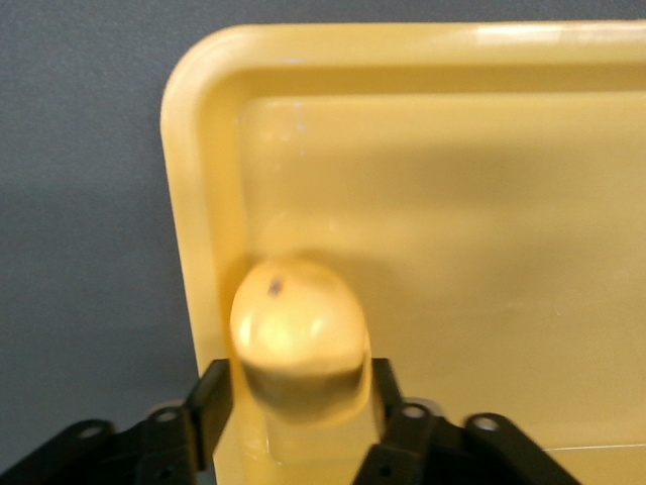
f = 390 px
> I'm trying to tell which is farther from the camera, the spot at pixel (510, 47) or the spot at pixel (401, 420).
the spot at pixel (510, 47)
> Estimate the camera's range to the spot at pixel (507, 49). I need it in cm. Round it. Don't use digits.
fifteen centimetres
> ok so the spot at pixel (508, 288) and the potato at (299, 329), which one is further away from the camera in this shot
the spot at pixel (508, 288)
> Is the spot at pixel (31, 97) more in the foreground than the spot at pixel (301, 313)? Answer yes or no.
no
